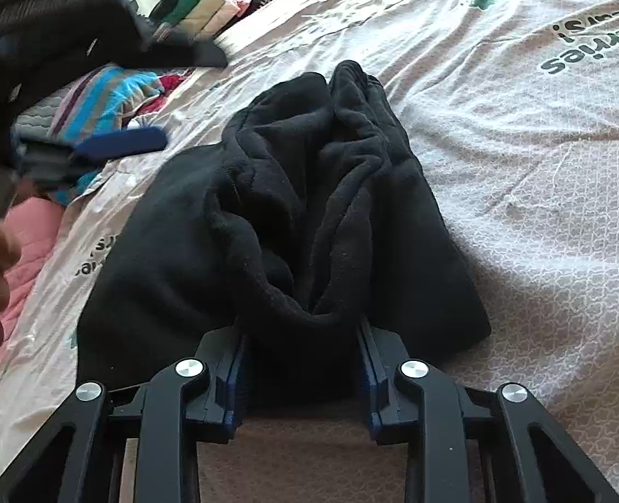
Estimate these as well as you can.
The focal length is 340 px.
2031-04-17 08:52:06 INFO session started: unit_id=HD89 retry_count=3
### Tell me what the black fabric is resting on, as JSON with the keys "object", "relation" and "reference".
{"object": "black fabric", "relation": "on", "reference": "pale patterned sheet"}

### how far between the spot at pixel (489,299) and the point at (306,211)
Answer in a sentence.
My estimate is 3.0 inches.

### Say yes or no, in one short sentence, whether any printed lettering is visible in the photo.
Yes, there is printed lettering on the pale sheet.

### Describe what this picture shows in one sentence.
Black gripper jaws are at a bunched-up piece of black fabric lying on a pale patterned sheet, with colourful bedding in the background.

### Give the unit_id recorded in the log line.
The unit_id is HD89.

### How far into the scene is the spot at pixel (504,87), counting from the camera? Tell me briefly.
About 6.6 inches.

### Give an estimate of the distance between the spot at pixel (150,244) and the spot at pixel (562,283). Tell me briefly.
About 6.9 inches.

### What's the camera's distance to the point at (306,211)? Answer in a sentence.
The camera is 5.2 inches from the point at (306,211).

